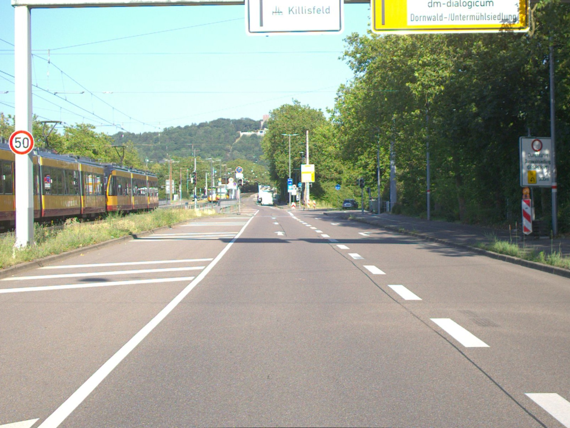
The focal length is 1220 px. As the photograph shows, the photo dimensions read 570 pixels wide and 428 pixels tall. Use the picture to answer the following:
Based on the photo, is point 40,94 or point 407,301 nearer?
point 407,301

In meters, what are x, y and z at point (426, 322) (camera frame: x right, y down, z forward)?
(1.72, 1.32, 14.82)

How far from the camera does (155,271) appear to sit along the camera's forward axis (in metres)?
24.0

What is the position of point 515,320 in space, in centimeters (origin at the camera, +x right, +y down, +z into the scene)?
(287, 132, 1523)

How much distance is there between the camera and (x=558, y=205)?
1783 inches

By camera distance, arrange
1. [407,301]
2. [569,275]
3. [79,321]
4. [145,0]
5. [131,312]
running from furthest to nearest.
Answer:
[145,0] > [569,275] > [407,301] > [131,312] > [79,321]

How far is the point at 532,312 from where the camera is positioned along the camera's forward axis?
1630 cm

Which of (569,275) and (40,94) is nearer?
(569,275)

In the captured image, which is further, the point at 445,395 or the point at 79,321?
the point at 79,321

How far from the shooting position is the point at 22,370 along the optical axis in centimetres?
1065

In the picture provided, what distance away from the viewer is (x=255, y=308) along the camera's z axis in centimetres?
1650

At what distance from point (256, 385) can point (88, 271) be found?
14095 millimetres

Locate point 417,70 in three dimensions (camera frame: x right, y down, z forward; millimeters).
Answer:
(5958, -6432, 54861)

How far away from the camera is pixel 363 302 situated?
17.5 metres

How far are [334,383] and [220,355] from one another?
80.0 inches

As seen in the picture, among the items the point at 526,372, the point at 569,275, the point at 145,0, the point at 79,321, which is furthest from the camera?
the point at 145,0

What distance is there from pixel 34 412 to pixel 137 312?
729 centimetres

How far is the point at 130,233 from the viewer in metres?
40.0

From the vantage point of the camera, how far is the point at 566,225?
39.1 m

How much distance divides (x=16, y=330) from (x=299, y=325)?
128 inches

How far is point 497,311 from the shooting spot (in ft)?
53.8

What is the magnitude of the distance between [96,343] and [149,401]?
3.63 m

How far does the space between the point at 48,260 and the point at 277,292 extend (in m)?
7.42
